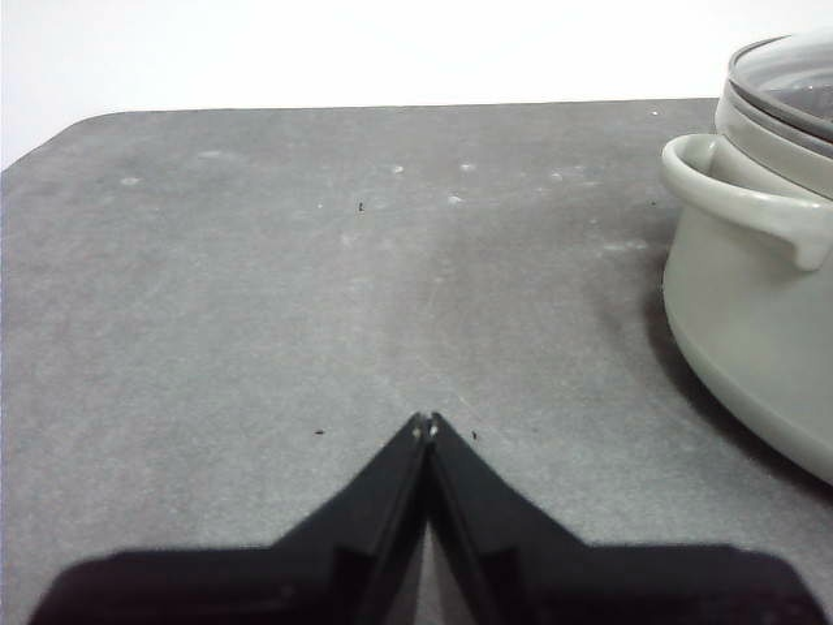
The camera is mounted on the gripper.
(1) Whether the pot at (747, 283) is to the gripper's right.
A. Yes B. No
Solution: A. Yes
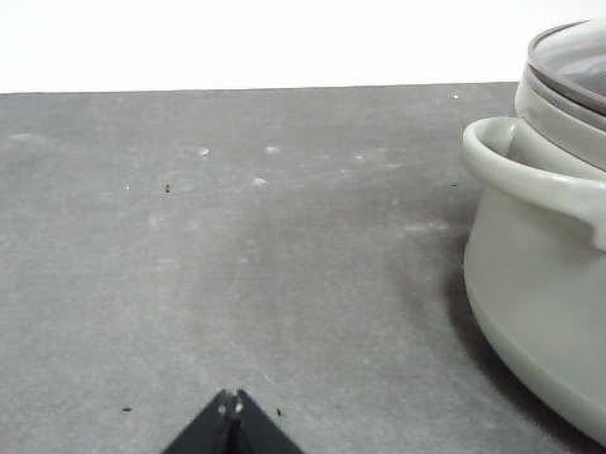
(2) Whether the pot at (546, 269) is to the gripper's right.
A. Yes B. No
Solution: A. Yes
